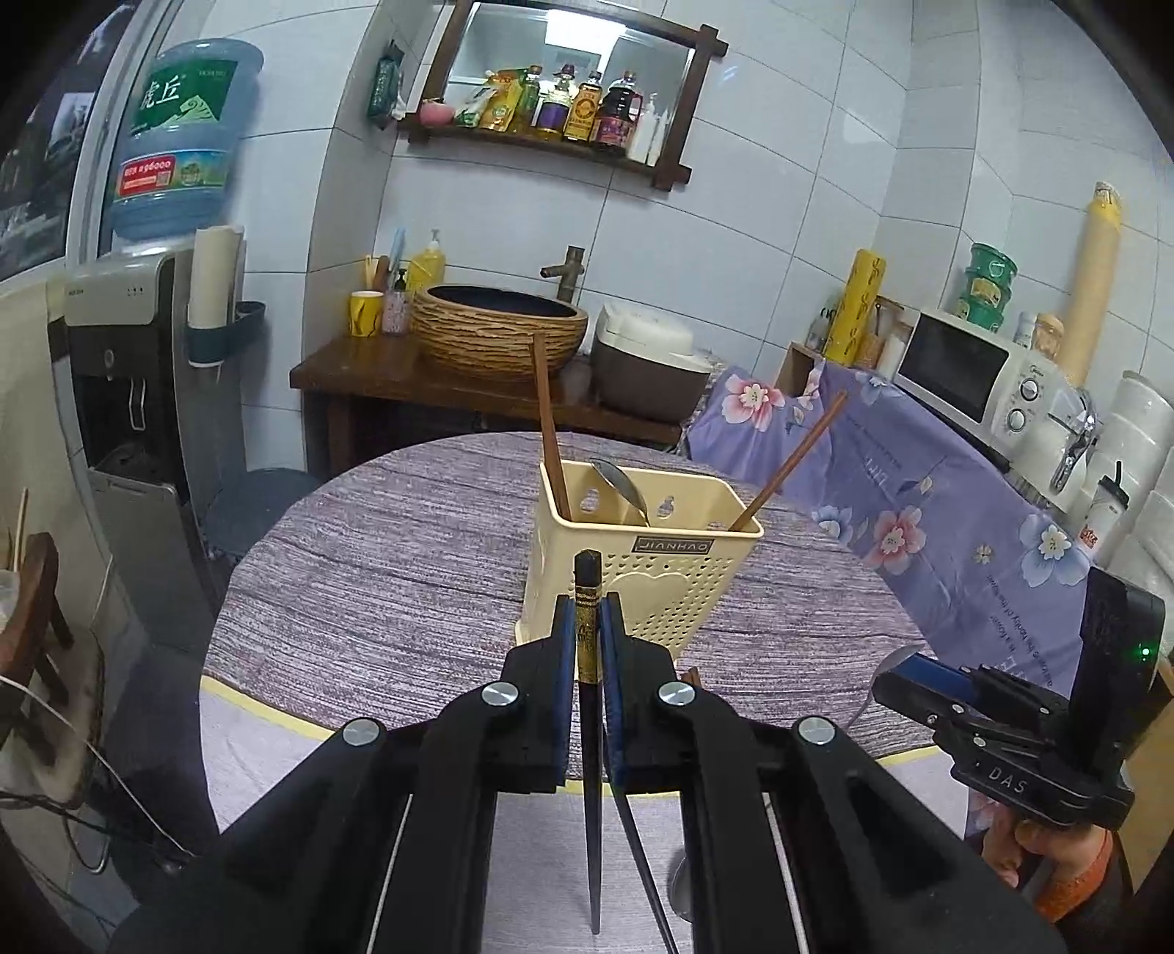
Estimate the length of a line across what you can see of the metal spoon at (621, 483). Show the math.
Physical size ≈ 4.7 cm
Edges: (597, 457), (648, 513)
Apparent size = √((648 − 597)² + (513 − 457)²) = 76 px
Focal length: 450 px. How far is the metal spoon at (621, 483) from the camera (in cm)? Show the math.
Distance from the camera = focal length × physical size ÷ apparent size = 450 × 4.7 ÷ 76 = 27.8 cm
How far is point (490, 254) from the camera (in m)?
1.053
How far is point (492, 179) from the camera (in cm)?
94.1
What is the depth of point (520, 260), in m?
1.075
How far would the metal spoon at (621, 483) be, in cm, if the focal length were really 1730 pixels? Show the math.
Distance from the camera = focal length × physical size ÷ apparent size = 1730 × 4.7 ÷ 76 = 107.0 cm
